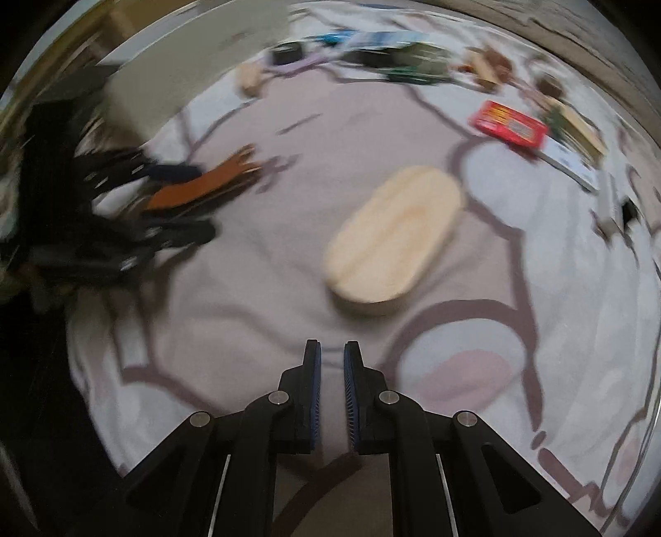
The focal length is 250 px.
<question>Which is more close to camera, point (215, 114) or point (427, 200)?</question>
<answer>Point (427, 200) is closer to the camera.</answer>
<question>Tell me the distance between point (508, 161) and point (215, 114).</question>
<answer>Estimated: 268mm.</answer>
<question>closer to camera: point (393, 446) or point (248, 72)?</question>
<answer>Pretty sure it's point (393, 446).</answer>
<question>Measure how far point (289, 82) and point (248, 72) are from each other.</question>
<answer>approx 57mm</answer>
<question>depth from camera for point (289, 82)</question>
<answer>197mm.</answer>
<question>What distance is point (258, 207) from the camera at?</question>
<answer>I'd say 150mm.</answer>
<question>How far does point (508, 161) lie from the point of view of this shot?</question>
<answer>Around 139mm.</answer>
